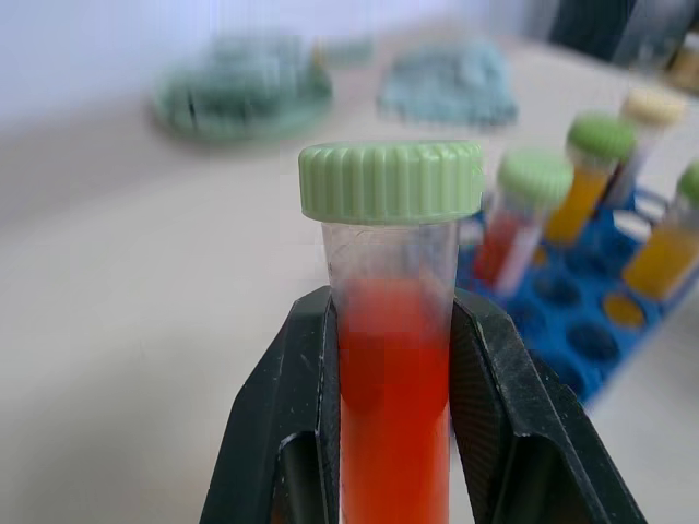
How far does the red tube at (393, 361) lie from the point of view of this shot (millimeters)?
roughly 81 millimeters
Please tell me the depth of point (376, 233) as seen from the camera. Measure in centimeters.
roughly 7.3 centimeters
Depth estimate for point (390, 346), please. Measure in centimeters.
roughly 8.0 centimeters
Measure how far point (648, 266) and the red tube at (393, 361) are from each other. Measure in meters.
roughly 0.228 meters
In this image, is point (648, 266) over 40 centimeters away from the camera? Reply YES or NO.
NO
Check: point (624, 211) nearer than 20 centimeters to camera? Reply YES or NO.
NO
